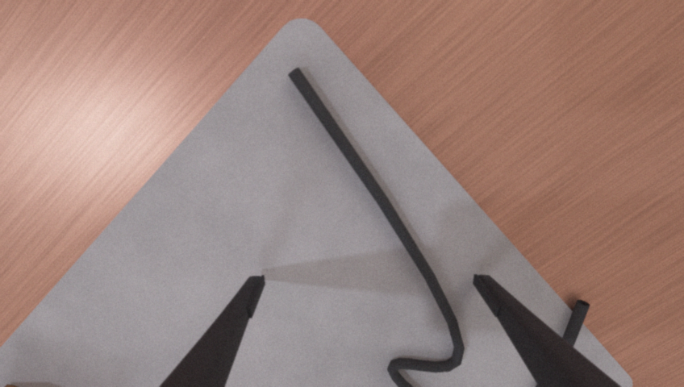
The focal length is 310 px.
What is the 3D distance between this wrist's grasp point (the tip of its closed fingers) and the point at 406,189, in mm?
37

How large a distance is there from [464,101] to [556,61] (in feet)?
0.100

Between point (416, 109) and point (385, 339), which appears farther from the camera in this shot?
point (385, 339)

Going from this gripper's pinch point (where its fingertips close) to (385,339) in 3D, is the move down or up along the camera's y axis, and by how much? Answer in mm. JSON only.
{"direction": "down", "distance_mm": 29}

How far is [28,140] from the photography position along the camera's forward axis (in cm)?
10.9

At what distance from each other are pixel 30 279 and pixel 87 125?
0.071m

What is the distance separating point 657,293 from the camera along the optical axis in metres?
0.123

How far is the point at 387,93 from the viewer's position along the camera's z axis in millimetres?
103

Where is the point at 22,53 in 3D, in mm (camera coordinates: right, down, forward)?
(-104, -45, 101)

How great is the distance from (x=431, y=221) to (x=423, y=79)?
1.96 inches

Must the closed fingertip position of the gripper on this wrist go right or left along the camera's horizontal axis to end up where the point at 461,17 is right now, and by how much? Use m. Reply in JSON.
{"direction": "right", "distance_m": 0.027}

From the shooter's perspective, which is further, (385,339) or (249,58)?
(385,339)

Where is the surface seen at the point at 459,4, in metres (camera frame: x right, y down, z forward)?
(0.036, -0.058, 0.095)

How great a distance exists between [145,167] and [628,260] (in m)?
0.183

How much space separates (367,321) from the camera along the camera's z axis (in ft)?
0.419

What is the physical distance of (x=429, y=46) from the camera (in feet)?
0.323

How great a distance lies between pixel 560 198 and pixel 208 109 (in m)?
0.127

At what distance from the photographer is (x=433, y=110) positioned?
10.4 cm

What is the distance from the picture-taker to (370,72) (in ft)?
0.331

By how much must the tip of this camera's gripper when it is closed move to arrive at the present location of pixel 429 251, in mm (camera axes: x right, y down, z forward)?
(23, -11, -1)

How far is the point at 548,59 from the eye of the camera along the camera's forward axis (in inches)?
3.90

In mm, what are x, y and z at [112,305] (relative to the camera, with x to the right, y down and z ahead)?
(-94, 46, 128)

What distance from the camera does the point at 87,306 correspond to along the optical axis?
0.128m

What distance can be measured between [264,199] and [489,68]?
8.7 cm
